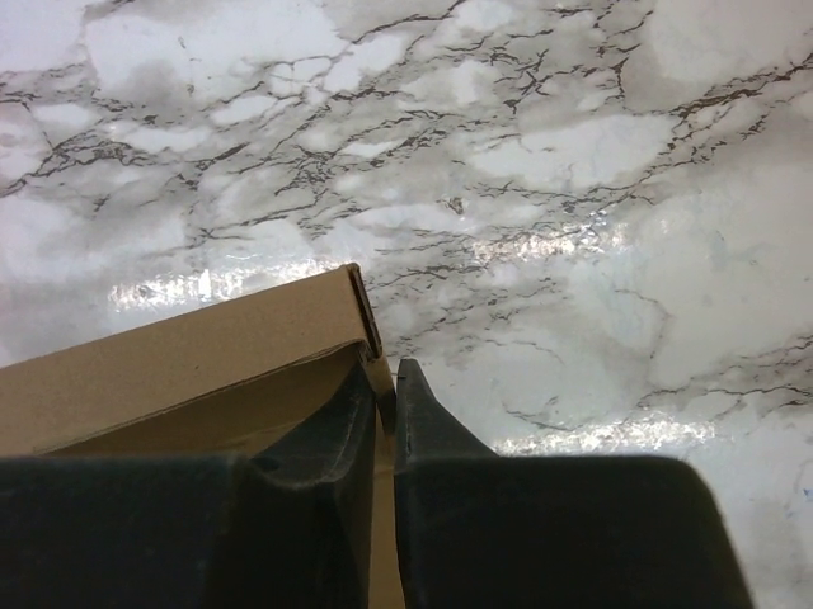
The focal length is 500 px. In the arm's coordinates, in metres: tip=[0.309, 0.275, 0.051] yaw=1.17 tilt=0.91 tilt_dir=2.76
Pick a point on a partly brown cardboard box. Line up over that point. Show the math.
Partly brown cardboard box: pixel (184, 383)
Where the gripper would land: (395, 364)
Gap right in the image ≈ -0.041 m
Gap up in the image ≈ 0.002 m
Image right, in the arm's axes = (cos(yaw), sin(yaw)) = (cos(1.17), sin(1.17)) = (0.390, 0.921)
Image up, in the arm's axes = (-sin(yaw), cos(yaw)) = (-0.921, 0.390)
Move = gap right × image right + gap up × image up = -0.041 × (0.390, 0.921) + 0.002 × (-0.921, 0.390) = (-0.018, -0.037) m
Target = tip + move = (0.309, 0.275) + (-0.018, -0.037) = (0.291, 0.238) m
Distance to move = √((-0.018)² + (-0.037)²) = 0.041 m
Lined up already (within 0.02 m)? 0.041 ≥ 0.02, so no
